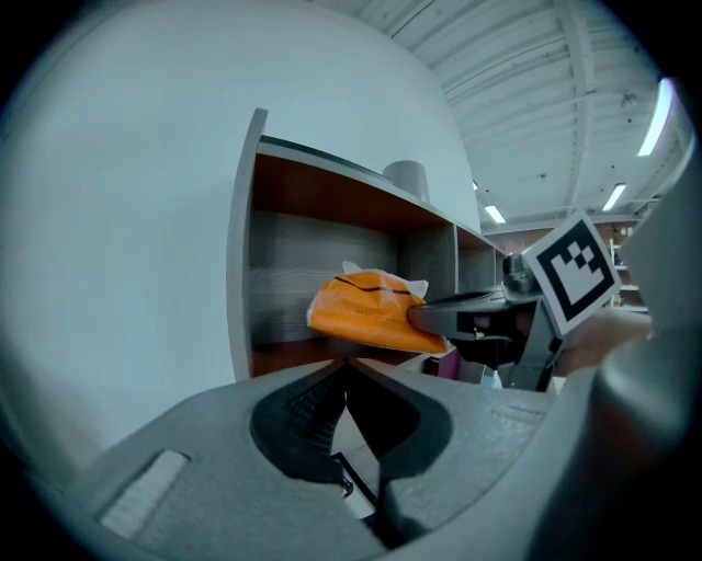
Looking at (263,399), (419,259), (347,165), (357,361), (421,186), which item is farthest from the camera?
(419,259)

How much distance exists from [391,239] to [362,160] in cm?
18.2

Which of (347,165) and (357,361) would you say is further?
(347,165)

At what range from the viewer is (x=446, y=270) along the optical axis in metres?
0.270

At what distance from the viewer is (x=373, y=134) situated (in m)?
0.321

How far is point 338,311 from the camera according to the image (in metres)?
0.177

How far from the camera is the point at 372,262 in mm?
330

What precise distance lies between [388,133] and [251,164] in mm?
426

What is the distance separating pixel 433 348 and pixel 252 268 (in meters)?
0.253

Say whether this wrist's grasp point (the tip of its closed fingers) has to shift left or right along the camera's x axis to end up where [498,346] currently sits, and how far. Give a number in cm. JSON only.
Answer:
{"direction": "right", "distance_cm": 14.7}

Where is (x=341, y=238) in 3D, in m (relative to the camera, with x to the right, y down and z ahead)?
(-0.013, -0.073, 0.293)

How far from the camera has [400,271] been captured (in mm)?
364

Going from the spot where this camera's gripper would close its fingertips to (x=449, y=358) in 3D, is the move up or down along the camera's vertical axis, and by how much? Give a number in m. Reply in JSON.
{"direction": "down", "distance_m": 0.193}

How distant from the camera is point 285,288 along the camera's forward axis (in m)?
0.244

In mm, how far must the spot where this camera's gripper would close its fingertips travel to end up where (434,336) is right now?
104

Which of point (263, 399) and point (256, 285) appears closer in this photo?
point (263, 399)

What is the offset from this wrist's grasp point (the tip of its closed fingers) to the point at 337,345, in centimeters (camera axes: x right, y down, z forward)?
(-2.6, 5.0, 13.4)

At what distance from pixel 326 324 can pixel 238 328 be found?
0.284 feet

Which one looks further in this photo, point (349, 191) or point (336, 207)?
point (336, 207)

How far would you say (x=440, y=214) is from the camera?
23.2 centimetres

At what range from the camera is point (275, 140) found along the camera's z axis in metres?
0.115

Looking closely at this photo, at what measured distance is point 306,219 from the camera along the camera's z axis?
259mm

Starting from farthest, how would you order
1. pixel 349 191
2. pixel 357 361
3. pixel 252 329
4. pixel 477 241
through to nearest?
pixel 477 241
pixel 252 329
pixel 349 191
pixel 357 361

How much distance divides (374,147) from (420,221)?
0.225m

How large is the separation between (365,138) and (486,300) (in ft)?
1.302

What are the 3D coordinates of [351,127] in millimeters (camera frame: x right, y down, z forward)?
(5, -334, 291)

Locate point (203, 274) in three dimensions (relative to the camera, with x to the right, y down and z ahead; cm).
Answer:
(-19.4, -0.6, 17.9)
